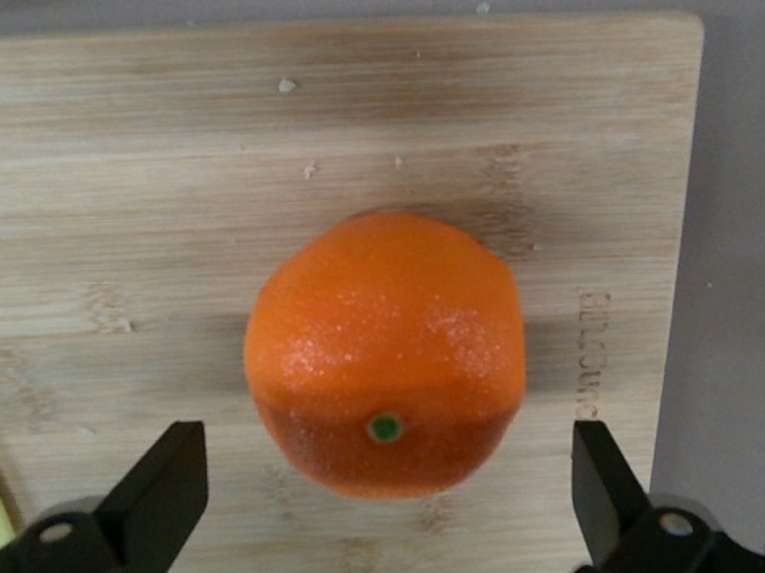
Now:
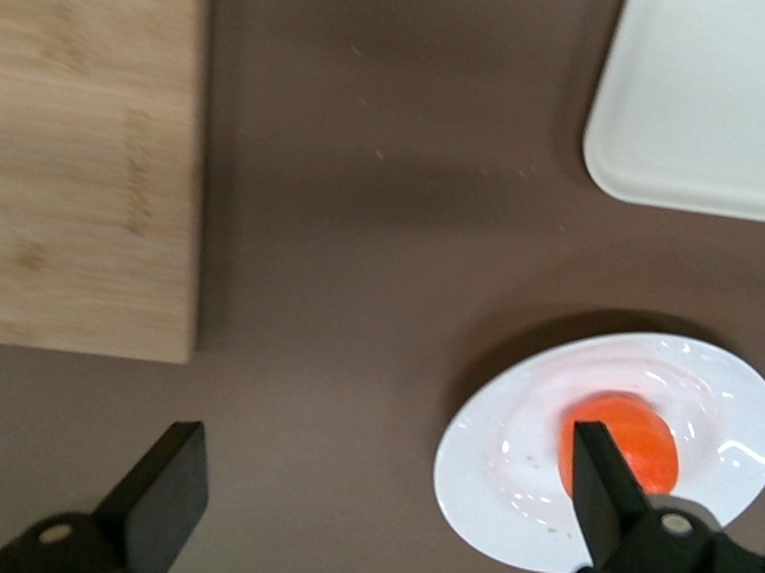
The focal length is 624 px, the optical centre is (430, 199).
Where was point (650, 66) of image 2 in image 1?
out of view
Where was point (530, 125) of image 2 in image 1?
out of view
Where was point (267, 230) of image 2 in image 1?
[737, 411]
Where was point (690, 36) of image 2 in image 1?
out of view
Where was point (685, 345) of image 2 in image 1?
out of view
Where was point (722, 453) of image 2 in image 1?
out of view
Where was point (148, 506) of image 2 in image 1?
on the gripper
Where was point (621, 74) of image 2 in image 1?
out of view
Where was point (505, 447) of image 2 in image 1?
out of view
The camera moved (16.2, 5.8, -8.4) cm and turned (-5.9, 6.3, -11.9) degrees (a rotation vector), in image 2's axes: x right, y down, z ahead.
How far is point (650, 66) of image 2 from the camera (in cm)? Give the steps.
In image 1: out of view, so can't triangulate
Estimated depth ~ 30.3 cm
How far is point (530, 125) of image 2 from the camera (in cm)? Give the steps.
In image 1: out of view, so can't triangulate
Estimated depth ~ 31.7 cm
